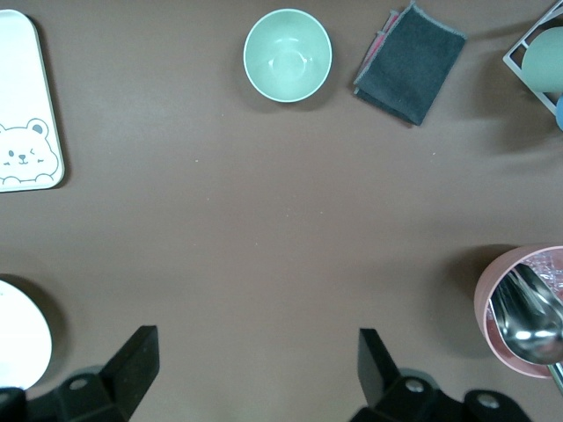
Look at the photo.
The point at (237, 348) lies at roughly 592 millimeters from the camera.
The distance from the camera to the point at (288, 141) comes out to 526 millimeters.
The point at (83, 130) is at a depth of 539 millimeters.
